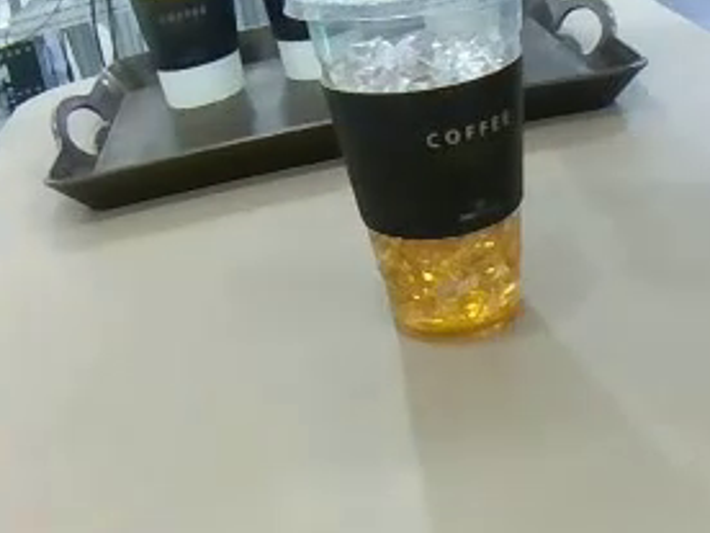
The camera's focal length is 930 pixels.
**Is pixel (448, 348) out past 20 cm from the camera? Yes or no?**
Yes.

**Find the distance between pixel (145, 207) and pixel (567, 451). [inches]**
13.6 in.

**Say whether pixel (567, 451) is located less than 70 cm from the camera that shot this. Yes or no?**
Yes.

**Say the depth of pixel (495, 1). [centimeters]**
30.4 cm.

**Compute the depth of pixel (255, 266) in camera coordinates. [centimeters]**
46.6 cm.

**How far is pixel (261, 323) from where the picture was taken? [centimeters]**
41.9 cm.

